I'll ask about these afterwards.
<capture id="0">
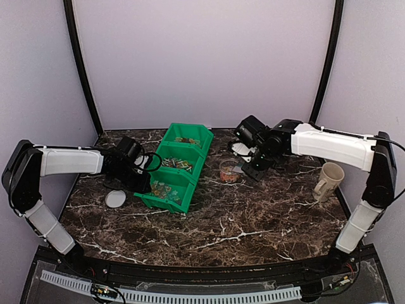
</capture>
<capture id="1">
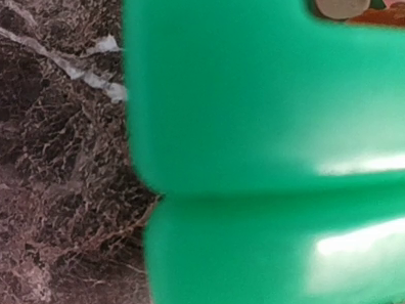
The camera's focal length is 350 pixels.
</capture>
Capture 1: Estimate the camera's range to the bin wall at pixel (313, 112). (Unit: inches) 1.4
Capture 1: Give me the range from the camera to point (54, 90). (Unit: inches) 4.9
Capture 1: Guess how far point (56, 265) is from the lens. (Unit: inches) 5.1
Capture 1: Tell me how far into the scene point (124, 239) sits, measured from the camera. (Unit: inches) 5.2
